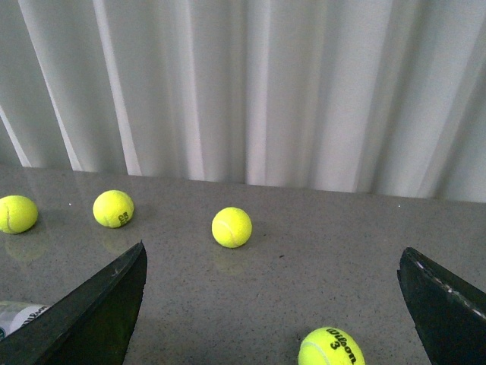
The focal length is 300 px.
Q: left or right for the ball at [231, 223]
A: left
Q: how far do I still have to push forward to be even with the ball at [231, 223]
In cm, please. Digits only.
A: 32.6
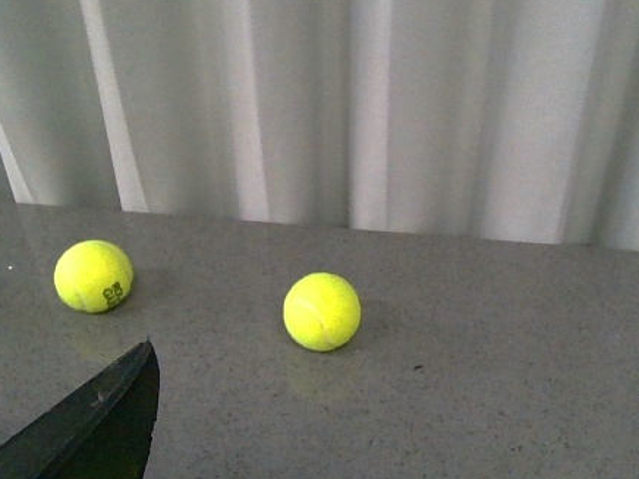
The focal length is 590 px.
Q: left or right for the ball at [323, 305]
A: left
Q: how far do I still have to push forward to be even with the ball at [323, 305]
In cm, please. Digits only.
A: 32.7
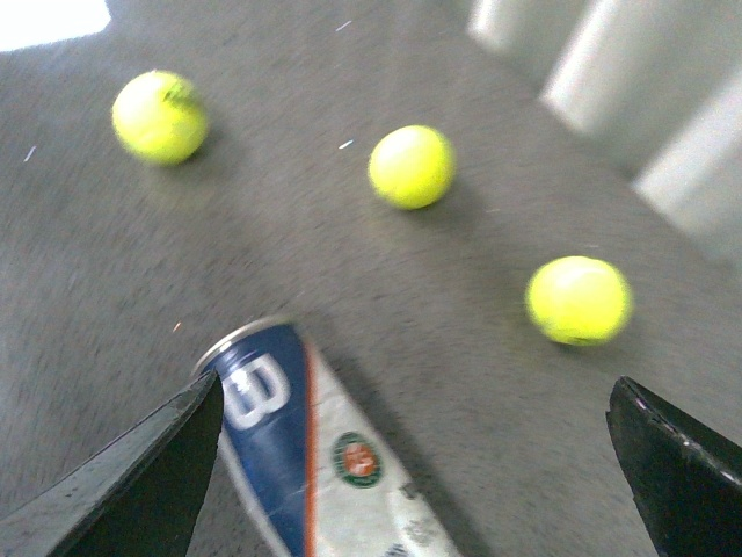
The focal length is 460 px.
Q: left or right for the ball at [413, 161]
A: right
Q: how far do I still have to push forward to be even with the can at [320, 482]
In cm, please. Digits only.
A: 7.4
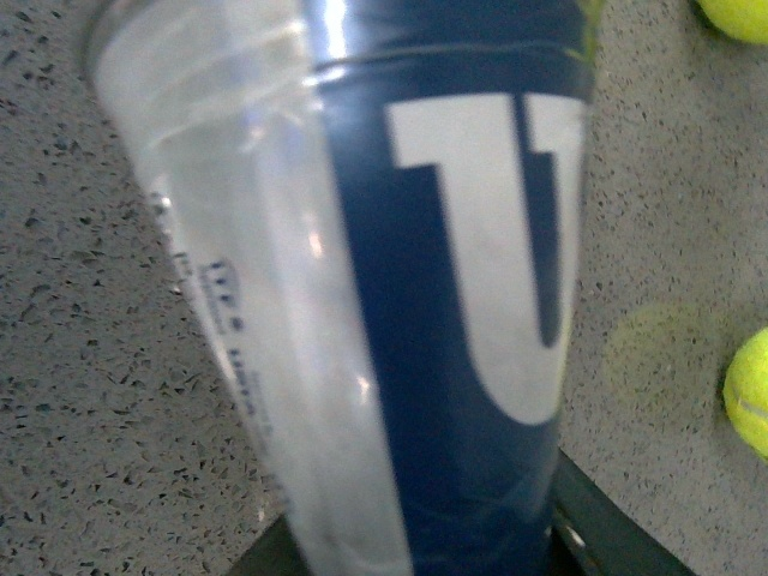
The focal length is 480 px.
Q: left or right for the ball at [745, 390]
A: right
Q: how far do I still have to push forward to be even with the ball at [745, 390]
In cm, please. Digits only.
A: 7.5
